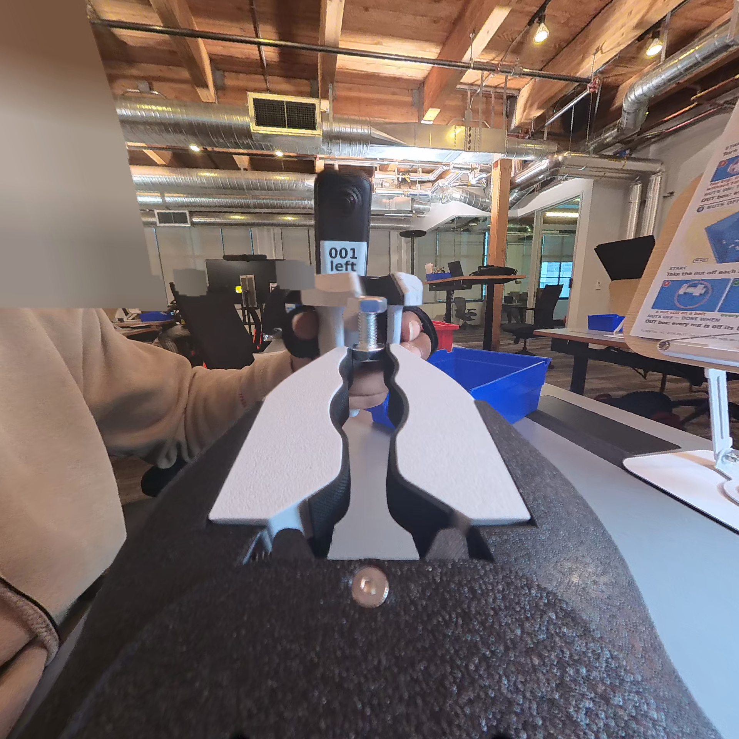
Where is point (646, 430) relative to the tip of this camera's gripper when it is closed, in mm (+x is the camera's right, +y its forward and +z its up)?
(448, 358, -108)

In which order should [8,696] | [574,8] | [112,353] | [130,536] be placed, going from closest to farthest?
1. [130,536]
2. [8,696]
3. [112,353]
4. [574,8]

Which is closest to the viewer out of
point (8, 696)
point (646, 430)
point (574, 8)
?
point (8, 696)

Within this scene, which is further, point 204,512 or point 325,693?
point 204,512

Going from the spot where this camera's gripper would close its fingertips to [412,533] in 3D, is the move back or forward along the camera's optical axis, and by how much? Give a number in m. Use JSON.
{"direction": "back", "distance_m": 0.069}

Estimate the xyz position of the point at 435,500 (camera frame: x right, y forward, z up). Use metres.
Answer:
(0.014, 0.067, -0.028)

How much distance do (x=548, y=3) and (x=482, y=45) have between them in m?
0.58

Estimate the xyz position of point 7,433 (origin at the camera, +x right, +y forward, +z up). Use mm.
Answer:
(-241, 206, -42)

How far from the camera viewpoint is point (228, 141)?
331.1 centimetres

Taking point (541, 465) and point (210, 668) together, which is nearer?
point (210, 668)

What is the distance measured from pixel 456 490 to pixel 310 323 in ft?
0.44

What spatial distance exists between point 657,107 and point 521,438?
564.5 centimetres

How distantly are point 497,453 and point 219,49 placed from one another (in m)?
4.55

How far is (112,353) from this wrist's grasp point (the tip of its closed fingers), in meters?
0.33

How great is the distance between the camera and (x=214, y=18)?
273.4cm

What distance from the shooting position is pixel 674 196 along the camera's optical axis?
4.07 m

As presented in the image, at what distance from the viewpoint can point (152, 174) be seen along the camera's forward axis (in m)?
4.30

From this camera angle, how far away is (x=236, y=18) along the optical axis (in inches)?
108.44

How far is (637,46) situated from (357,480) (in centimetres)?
499.8

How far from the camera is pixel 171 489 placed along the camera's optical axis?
2.75 inches

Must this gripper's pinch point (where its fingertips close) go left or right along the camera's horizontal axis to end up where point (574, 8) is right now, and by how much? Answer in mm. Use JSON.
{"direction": "right", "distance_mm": 1818}

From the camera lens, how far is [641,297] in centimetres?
40.4

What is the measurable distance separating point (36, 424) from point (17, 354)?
0.05 metres

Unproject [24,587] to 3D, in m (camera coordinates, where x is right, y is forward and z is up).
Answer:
(-0.211, 0.190, -0.134)

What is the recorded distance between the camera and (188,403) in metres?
0.38

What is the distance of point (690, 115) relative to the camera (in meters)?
3.30

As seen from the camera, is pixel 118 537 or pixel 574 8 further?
pixel 574 8
